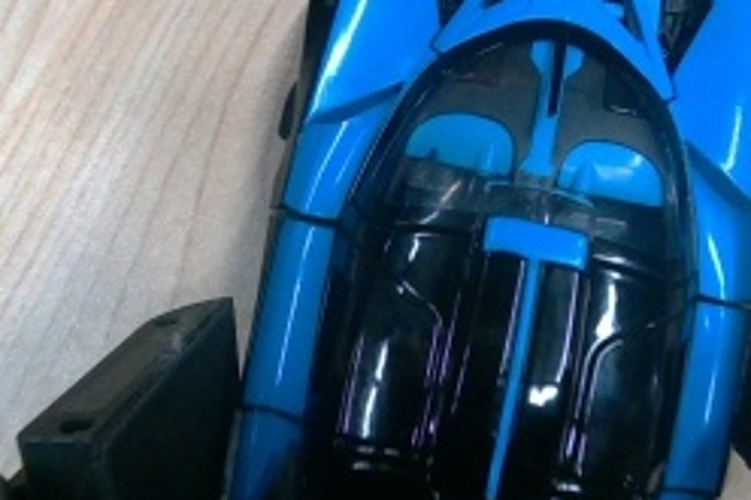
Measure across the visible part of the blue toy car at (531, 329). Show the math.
True span ≈ 5.7 cm
Edge pixels: (264, 280), (741, 368)
Apparent span = √((741 - 264)² + (368 - 280)²) = 485 px
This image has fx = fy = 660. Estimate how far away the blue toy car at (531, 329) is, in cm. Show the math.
Depth = focal length × true span / apparent span = 660 × 5.7 / 485 = 7.8 cm
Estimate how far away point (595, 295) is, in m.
0.070
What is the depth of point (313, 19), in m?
0.086
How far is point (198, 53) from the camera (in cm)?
10.9
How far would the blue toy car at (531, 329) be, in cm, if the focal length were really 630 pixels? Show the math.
Depth = focal length × true span / apparent span = 630 × 5.7 / 485 = 7.4 cm
